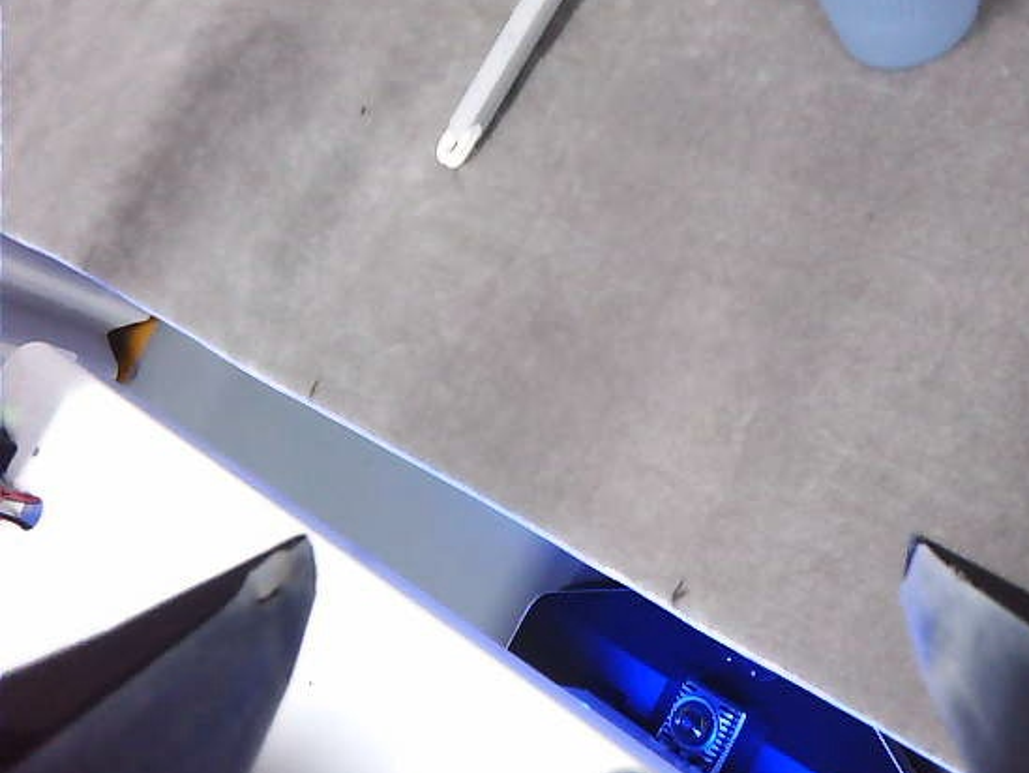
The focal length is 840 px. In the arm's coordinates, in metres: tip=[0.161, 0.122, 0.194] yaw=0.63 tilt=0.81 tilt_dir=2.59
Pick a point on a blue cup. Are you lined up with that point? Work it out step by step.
Blue cup: at (902, 2)
Where the gripper would land if lowered straight down: (807, 647)
Gap right in the image ≈ 0.058 m
Gap up in the image ≈ 0.208 m
Image right, in the arm's axes = (cos(yaw), sin(yaw)) = (cos(0.63), sin(0.63)) = (0.808, 0.589)
Image up, in the arm's axes = (-sin(yaw), cos(yaw)) = (-0.589, 0.808)
Move = gap right * image right + gap up * image up = 0.058 * (0.808, 0.589) + 0.208 * (-0.589, 0.808) = (-0.076, 0.202) m
Goal = tip + move = (0.161, 0.122) + (-0.076, 0.202) = (0.085, 0.324) m
Length of the move = sqrt((-0.076)^2 + 0.202^2) = 0.216 m
Lined up (within 0.02 m)? 0.216 >= 0.02, so no
